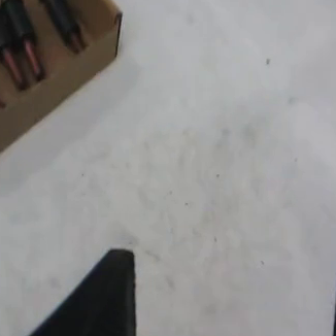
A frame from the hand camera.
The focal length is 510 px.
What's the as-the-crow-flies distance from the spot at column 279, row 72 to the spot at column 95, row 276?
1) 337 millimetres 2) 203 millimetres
1) 337 millimetres
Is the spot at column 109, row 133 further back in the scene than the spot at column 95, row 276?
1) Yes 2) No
1) Yes
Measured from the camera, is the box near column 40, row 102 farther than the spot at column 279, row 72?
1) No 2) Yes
1) No
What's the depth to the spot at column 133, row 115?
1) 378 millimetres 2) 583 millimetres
1) 378 millimetres
